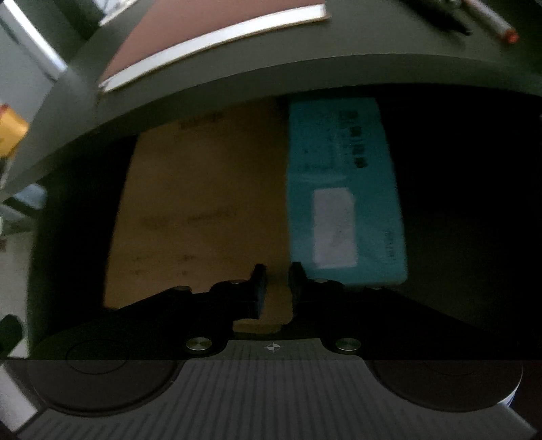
(1) What's the range from the camera to point (398, 256)? Answer in millimetres.
Solution: 158
(2) Please tell me the depth of point (323, 121) as seen from the camera. Answer in millimetres.
Solution: 207
(3) How far off is point (438, 256) from whoever took this picture? Answer in millimetres.
Solution: 167
(4) Find the depth of point (318, 99). Answer in millimetres.
Solution: 216
(5) As seen in the photo, which lies farther from the camera: point (241, 175) or point (462, 47)?
Solution: point (241, 175)
(6) What's the depth of point (391, 238) in this frame? Answer in millimetres.
Solution: 163
